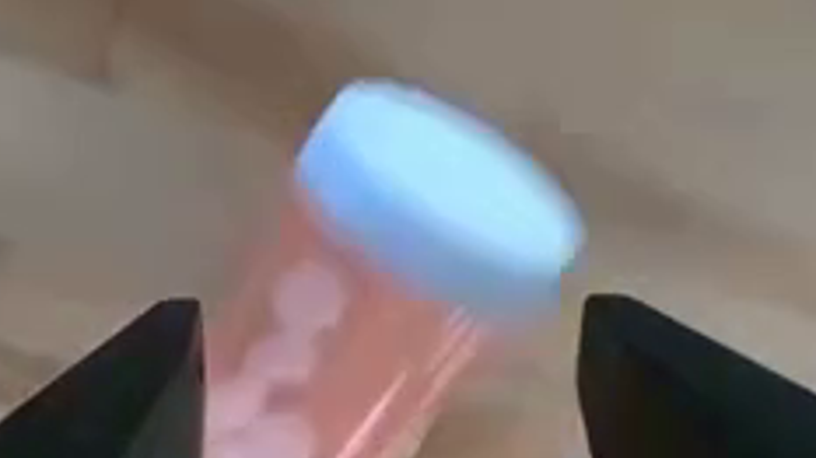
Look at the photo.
Prompt: Trimming the image upward from its lower edge, which of the pink vial or the white cap at column 439, row 190 is the first to be trimmed off?
(A) the pink vial
(B) the white cap
Response: (A) the pink vial

Prompt: Cutting away the image from the bottom up, is the pink vial gone before the white cap at column 439, row 190?
(A) yes
(B) no
Response: (A) yes

